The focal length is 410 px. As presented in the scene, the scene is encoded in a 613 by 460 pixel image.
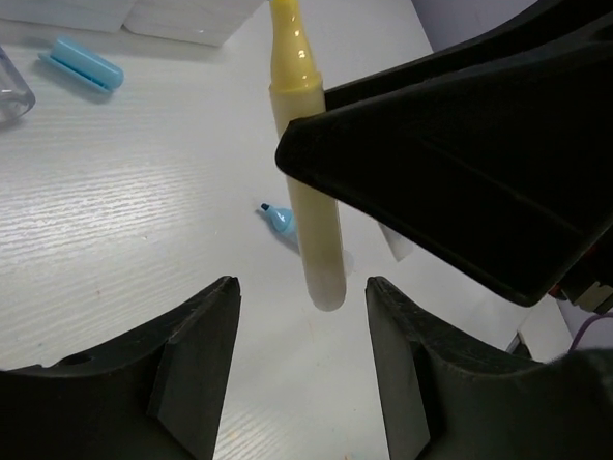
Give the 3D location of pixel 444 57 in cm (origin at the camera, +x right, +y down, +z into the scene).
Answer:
(4.1, -5.2, 12.0)

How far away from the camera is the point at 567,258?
0.318 ft

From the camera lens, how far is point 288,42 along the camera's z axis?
0.328 feet

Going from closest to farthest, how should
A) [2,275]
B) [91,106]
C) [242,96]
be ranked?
[2,275] < [91,106] < [242,96]

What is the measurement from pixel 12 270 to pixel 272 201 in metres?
0.184

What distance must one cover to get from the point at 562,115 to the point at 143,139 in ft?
0.845

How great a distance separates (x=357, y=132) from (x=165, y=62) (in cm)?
26.0

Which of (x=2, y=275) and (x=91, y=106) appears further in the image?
(x=91, y=106)

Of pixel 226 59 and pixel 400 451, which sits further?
pixel 226 59

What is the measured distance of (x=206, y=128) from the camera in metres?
0.317

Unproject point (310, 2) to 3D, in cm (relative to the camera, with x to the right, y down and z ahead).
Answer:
(0.4, -26.1, 46.7)

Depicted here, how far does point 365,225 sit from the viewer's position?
411mm

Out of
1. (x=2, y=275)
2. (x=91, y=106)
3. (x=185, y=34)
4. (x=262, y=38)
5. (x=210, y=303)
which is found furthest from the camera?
(x=262, y=38)

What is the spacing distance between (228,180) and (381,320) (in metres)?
0.229

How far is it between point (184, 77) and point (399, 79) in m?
0.242

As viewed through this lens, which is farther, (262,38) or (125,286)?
(262,38)

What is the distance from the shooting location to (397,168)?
104 mm

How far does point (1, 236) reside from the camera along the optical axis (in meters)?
0.210

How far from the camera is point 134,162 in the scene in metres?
0.270

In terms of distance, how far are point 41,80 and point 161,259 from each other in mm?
128

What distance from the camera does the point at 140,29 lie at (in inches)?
11.61

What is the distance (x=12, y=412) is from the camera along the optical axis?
0.045m

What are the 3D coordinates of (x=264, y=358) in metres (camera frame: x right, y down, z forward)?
(-0.030, 0.092, 0.288)
